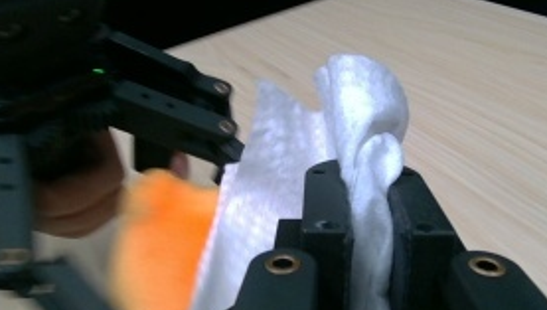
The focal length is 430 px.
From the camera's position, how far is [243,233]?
11.3 centimetres

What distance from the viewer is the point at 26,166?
15.2 cm

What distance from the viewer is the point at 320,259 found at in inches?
2.88

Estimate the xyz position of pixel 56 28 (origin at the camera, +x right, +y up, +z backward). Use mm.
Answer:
(-75, 44, -158)

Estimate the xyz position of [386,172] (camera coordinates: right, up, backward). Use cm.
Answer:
(2.5, -0.4, -9.2)

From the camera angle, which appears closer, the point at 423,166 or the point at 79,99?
the point at 79,99

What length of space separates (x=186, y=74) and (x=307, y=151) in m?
0.083

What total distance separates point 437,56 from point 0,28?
0.404 metres

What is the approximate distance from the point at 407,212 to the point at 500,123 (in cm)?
30.6

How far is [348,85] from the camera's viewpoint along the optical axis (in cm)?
11.1

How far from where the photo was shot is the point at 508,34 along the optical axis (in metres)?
0.465

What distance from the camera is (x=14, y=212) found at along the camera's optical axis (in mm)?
135

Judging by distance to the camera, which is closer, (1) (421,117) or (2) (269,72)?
(1) (421,117)

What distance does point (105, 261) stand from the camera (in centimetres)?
28.4

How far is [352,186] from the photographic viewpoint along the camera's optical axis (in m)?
0.091

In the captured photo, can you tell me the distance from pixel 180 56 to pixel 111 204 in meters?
0.353

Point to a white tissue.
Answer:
(362, 125)

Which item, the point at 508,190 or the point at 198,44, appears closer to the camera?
the point at 508,190
